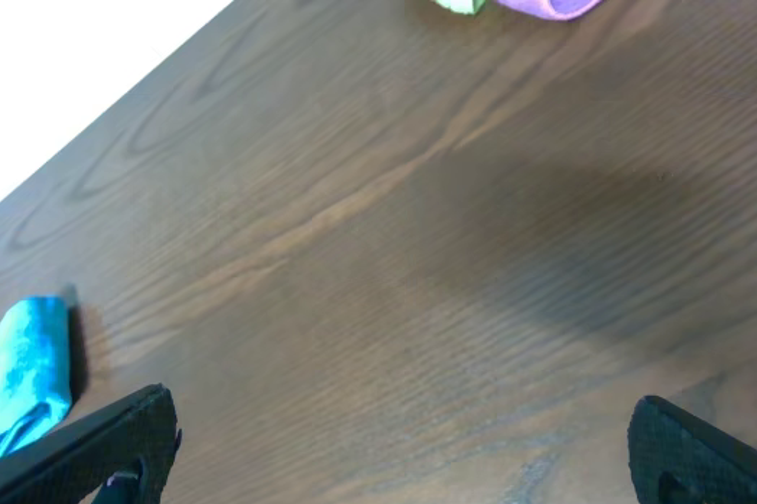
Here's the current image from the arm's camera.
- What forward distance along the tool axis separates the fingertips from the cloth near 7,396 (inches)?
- Approx. 8.7 inches.
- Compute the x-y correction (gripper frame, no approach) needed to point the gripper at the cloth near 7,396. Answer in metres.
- Left 0.318 metres, down 0.186 metres.
